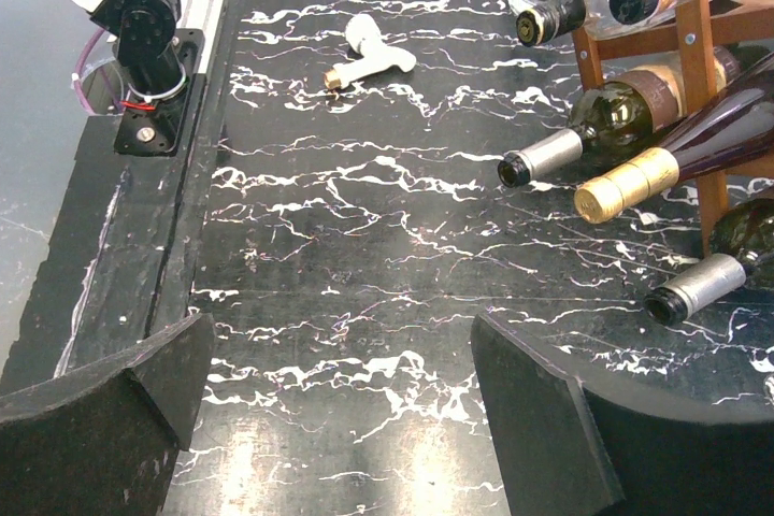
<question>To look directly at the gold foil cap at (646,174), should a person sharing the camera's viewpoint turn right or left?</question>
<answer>right</answer>
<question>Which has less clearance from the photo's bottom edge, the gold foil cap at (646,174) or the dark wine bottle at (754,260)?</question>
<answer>the dark wine bottle</answer>
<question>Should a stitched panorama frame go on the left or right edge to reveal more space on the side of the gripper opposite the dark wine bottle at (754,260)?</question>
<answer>left</answer>
